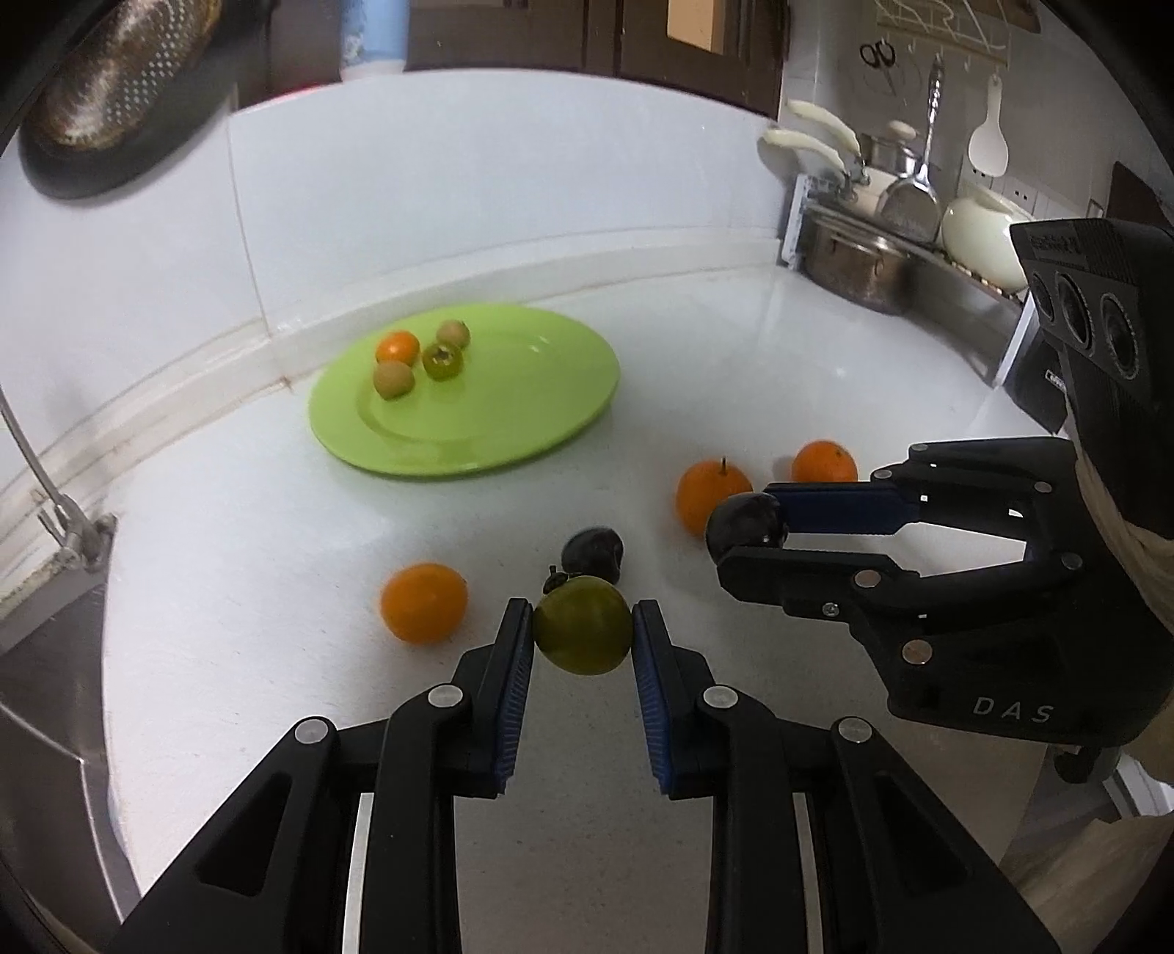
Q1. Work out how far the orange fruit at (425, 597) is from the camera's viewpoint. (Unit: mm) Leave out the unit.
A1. 165

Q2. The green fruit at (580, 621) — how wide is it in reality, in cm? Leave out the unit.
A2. 2.6

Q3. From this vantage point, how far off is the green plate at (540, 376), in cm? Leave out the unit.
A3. 31.5

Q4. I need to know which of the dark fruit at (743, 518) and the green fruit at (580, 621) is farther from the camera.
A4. dark fruit

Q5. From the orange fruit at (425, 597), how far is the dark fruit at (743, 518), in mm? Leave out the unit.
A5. 120

